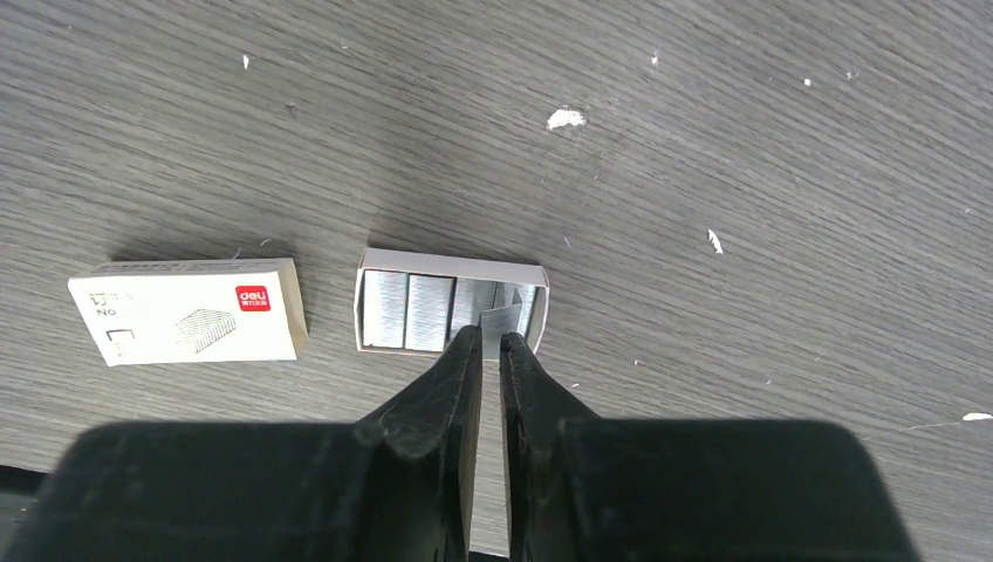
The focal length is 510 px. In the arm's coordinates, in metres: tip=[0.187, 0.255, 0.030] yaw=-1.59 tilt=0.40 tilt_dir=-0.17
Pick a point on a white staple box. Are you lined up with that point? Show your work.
White staple box: at (170, 310)
Where the gripper would land: (488, 327)
Error right in the picture ≈ -0.089 m
Error up in the picture ≈ 0.012 m
Picture right, in the arm's axes = (cos(yaw), sin(yaw)) = (cos(-1.59), sin(-1.59)) = (-0.019, -1.000)
Picture up, in the arm's axes = (-sin(yaw), cos(yaw)) = (1.000, -0.019)
Move = error right · picture right + error up · picture up = -0.089 · (-0.019, -1.000) + 0.012 · (1.000, -0.019) = (0.014, 0.089) m
Goal = tip + move = (0.187, 0.255) + (0.014, 0.089) = (0.201, 0.344) m
Distance to move = √(0.014² + 0.089²) = 0.090 m
Lined up (within 0.02 m)? 0.090 ≥ 0.02, so no
